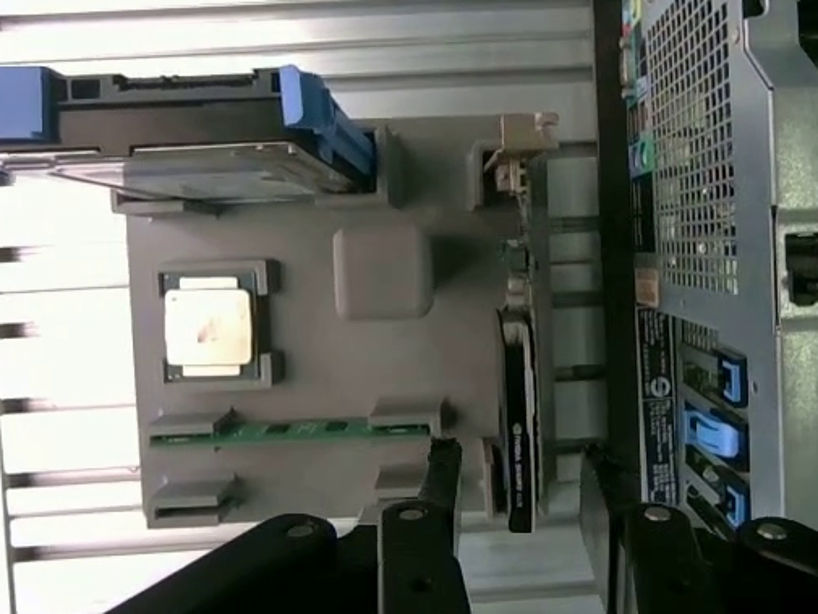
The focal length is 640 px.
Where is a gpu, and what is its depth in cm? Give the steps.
Location: (522, 415)
Edges: (514, 309), (523, 531)
Apparent size = sqrt((523 - 514)^2 + (531 - 309)^2) = 222 px
Actual size ≈ 9.4 cm
Depth = focal length * actual size / apparent size = 640 * 9.4 / 222 = 27.1 cm
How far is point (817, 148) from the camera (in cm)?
17.2
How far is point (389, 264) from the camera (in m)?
0.193
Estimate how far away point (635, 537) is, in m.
0.098
